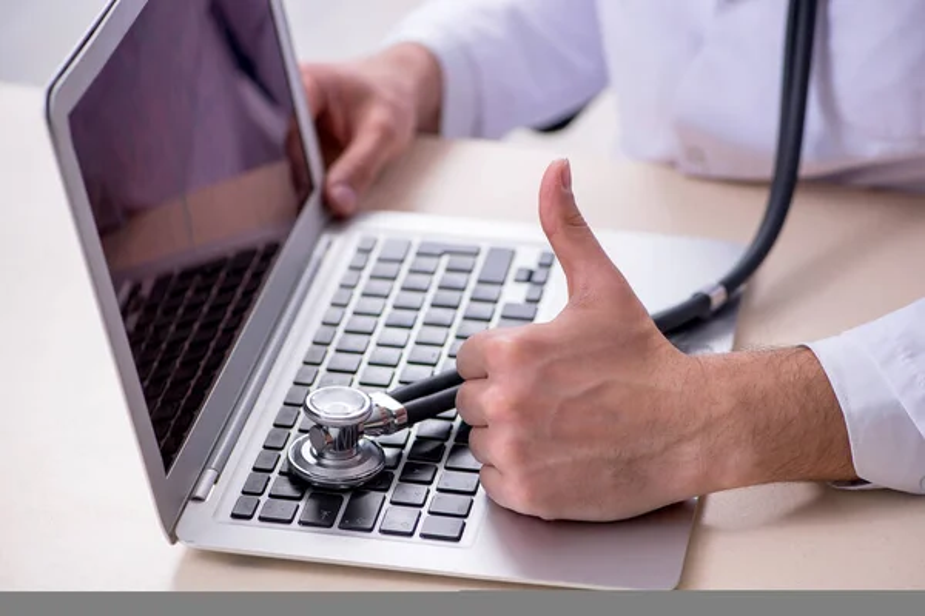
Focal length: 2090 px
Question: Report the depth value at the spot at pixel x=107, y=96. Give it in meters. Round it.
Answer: 0.82 meters

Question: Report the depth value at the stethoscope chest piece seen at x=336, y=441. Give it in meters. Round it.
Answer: 0.86 meters

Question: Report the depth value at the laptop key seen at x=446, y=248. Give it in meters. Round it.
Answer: 1.02 meters

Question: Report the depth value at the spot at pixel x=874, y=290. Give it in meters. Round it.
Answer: 0.99 meters

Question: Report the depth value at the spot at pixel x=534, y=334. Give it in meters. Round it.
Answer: 0.86 meters

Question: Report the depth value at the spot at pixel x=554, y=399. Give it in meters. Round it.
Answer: 0.86 meters

